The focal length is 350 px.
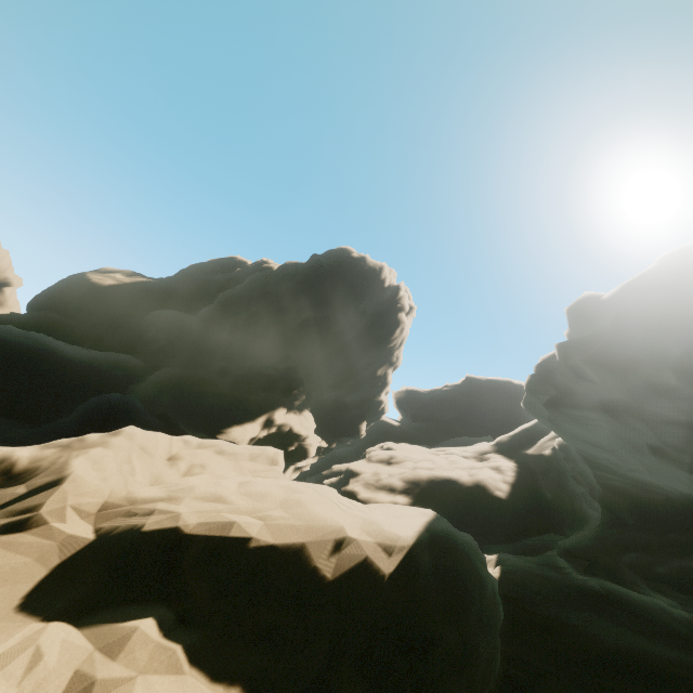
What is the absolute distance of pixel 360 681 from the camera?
13.1 feet

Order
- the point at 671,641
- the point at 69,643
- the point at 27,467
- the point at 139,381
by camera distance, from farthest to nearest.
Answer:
the point at 139,381 → the point at 671,641 → the point at 27,467 → the point at 69,643

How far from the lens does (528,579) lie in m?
16.9

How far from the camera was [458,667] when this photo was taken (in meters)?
4.70

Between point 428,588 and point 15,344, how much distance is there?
91.2 feet

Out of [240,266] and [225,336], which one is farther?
[240,266]

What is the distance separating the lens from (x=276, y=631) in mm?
4148

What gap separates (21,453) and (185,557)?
3738 mm

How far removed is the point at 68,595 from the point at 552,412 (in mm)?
12754

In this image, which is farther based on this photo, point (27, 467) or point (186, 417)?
point (186, 417)

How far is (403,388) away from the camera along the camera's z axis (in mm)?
66625

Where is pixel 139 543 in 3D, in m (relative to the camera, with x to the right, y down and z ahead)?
(-2.75, 2.61, 4.59)

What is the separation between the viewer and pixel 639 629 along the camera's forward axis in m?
14.0

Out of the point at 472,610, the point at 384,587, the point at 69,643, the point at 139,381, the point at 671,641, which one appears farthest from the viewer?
the point at 139,381

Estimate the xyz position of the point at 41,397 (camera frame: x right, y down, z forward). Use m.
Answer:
(-19.15, 3.23, 21.77)

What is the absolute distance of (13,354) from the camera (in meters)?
21.4

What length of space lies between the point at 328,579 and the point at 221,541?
5.05 ft

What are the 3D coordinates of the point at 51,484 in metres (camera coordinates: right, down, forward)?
(-4.44, 2.08, 5.22)

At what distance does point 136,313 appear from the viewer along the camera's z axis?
37.5 meters

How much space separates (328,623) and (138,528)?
2.81 meters

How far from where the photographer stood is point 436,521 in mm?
6379

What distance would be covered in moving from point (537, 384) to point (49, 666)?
1202cm

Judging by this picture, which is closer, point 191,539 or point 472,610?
point 191,539
